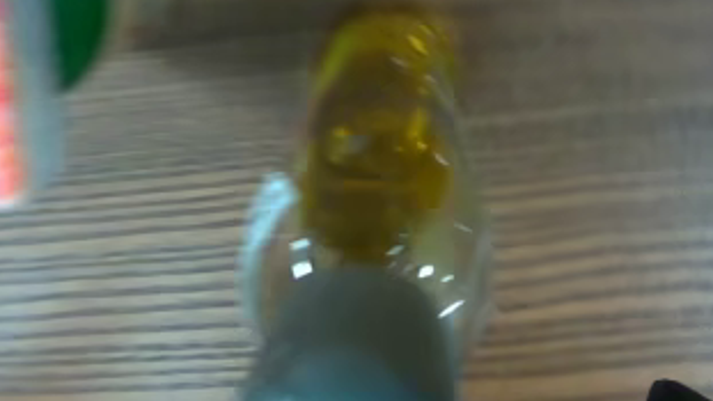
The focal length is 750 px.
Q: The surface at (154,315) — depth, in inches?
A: That's 11.6 inches.
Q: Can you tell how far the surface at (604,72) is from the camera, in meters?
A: Its depth is about 0.241 meters.
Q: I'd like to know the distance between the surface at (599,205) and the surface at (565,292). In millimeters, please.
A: About 36 millimeters, straight-line.
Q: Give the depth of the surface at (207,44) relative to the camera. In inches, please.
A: Close to 9.7 inches.
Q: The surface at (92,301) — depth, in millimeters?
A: Somewhere near 293 millimeters.
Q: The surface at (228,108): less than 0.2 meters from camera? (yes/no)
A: no
